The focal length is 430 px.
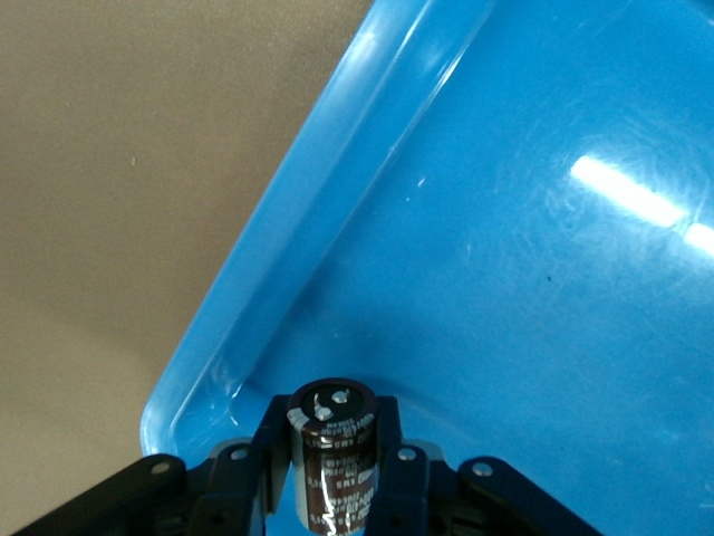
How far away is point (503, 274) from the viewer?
0.149m

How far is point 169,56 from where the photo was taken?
0.152m

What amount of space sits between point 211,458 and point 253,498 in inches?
1.47

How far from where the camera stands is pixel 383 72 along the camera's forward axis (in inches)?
4.39

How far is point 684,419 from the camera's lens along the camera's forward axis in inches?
6.03

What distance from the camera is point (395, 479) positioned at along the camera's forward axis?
103 mm

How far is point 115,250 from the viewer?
0.178 metres

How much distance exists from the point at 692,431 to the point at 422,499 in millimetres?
123

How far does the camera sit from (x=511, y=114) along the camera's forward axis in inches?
5.32

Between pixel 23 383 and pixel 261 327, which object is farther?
pixel 23 383

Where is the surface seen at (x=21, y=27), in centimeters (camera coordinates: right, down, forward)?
(-12.4, -9.0, 15.8)

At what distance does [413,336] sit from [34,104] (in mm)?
171

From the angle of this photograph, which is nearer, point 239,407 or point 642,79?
point 642,79

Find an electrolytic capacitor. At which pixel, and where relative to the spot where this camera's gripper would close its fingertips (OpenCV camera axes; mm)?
(333,452), offset (2, -7, -33)

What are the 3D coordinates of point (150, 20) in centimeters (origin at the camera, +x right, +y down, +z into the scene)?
(-7.3, -8.8, 14.9)

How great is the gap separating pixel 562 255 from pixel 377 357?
76mm

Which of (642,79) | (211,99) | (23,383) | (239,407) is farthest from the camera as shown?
(23,383)

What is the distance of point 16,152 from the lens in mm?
173
